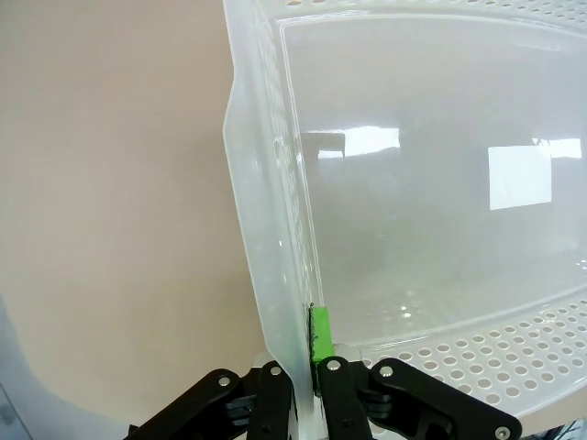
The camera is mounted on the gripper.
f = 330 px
**Estimate how far from the lens the surface at column 230, row 232 is.
A: 11.8 centimetres B: 22.3 centimetres C: 42.1 centimetres D: 6.3 centimetres**
B

**What is the distance between the camera and the surface at column 423, row 135?
A: 18.1 centimetres B: 64.8 centimetres C: 42.4 centimetres D: 27.7 centimetres**
A

**I need to know: is the surface at column 94, row 351 nearer the camera than the surface at column 322, row 84 is?
A: No B: Yes**
A

**Which of these is closer to the viewer: the surface at column 75, row 329 or the surface at column 328, row 50?
A: the surface at column 328, row 50 B: the surface at column 75, row 329**
A

**What depth does the camera see the surface at column 434, row 334 at?
A: 32.8 centimetres B: 20.6 centimetres**
B

**How far are the surface at column 322, row 84 and the surface at column 75, row 329 from each other?
A: 32.4 centimetres B: 284.5 centimetres C: 66.9 centimetres D: 138.0 centimetres**
A

**I'd like to know the distance between the surface at column 230, row 232 and the surface at column 434, row 334.
A: 15.7 centimetres B: 23.2 centimetres**
A

